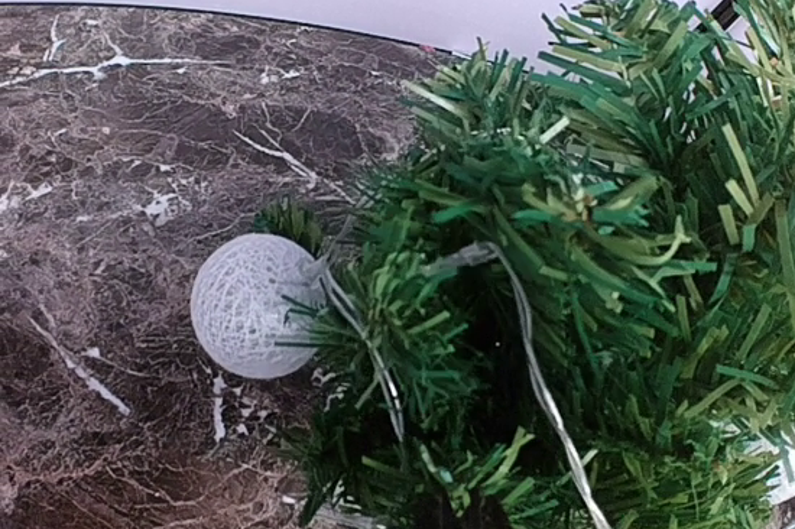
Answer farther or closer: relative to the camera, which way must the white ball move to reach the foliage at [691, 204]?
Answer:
Closer.
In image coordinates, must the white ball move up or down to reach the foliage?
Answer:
Up.
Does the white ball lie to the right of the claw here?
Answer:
No.
